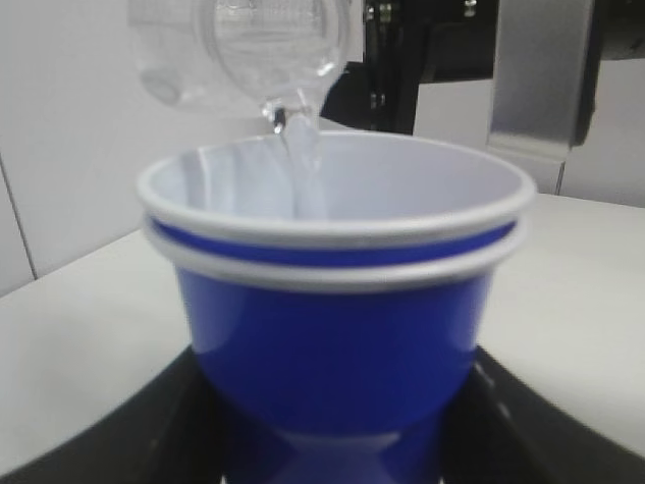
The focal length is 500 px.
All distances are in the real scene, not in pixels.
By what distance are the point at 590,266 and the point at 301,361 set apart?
441mm

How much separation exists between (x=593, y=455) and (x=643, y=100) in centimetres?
57.9

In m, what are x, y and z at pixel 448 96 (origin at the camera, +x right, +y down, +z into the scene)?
(0.160, -0.185, 0.632)

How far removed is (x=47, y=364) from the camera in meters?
0.33

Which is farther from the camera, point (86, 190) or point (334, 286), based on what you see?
point (86, 190)

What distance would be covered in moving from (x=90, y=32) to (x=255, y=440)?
0.44 m

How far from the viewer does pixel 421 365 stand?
0.07 meters

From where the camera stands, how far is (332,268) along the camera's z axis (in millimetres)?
62

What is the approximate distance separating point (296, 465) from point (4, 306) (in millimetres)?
392

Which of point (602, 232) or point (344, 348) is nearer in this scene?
point (344, 348)

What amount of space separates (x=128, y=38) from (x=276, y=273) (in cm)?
46.8

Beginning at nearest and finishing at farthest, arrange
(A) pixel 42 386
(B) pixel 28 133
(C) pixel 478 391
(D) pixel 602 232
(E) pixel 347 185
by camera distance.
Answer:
1. (C) pixel 478 391
2. (E) pixel 347 185
3. (A) pixel 42 386
4. (B) pixel 28 133
5. (D) pixel 602 232

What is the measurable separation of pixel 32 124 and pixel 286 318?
409 millimetres

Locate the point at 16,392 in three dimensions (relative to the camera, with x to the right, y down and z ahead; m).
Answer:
(-0.184, 0.091, 0.308)

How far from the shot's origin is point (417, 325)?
2.72 inches

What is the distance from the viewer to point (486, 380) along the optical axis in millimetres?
89

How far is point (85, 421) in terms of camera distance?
0.940 ft

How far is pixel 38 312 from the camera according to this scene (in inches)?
15.09

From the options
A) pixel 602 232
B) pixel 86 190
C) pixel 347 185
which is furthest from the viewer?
pixel 602 232

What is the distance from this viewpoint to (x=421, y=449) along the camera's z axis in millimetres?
89

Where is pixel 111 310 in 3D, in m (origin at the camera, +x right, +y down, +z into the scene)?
(-0.160, 0.052, 0.384)

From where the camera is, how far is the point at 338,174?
0.12 metres

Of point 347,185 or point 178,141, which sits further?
point 178,141
